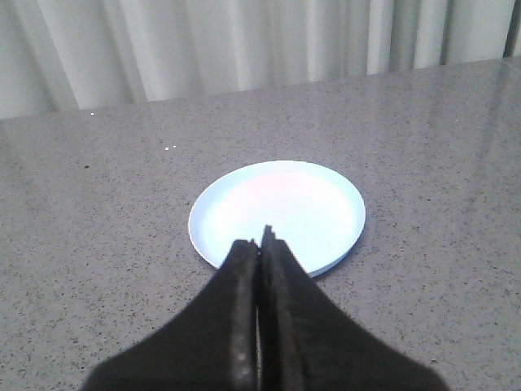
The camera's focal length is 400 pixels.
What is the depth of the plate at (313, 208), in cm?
42.3
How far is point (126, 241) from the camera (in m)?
0.44
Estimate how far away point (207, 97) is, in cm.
73.2
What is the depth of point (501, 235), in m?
0.38
